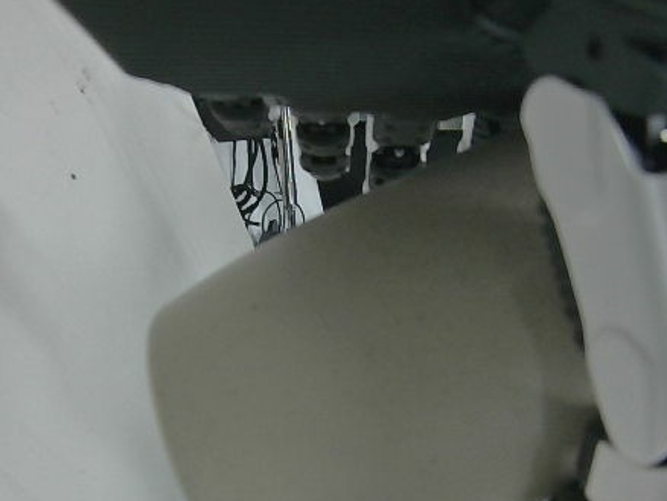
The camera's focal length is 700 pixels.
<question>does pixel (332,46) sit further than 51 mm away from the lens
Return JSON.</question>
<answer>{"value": true}</answer>
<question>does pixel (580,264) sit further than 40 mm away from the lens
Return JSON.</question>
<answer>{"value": true}</answer>
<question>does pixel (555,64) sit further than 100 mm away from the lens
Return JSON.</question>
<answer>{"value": false}</answer>
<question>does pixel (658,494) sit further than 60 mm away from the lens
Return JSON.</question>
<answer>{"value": true}</answer>
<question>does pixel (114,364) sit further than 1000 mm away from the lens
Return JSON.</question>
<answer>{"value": false}</answer>
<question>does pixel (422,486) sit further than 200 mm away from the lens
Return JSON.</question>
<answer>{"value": false}</answer>
